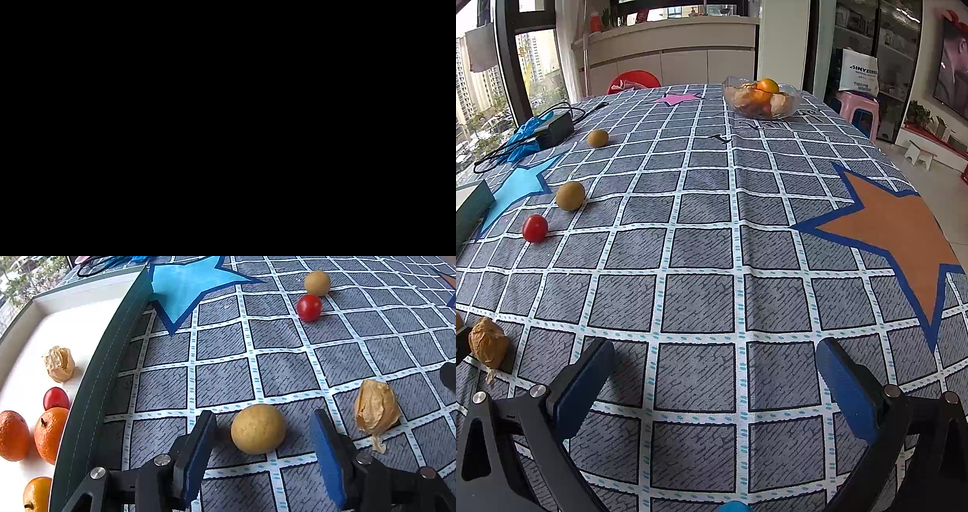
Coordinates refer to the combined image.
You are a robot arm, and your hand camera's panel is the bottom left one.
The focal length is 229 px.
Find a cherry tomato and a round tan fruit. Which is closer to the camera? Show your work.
Cherry tomato: pixel (308, 306), depth: about 17.6 cm
Round tan fruit: pixel (258, 429), depth: about 10.2 cm
Depths: 10.2 < 17.6
Closer to the camera: round tan fruit
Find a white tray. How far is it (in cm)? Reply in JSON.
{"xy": [93, 372], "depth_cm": 11.6}
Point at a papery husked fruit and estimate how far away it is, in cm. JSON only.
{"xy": [376, 409], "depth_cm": 10.7}
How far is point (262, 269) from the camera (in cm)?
24.7
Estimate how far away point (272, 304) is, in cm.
20.2
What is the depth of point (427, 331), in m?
0.176
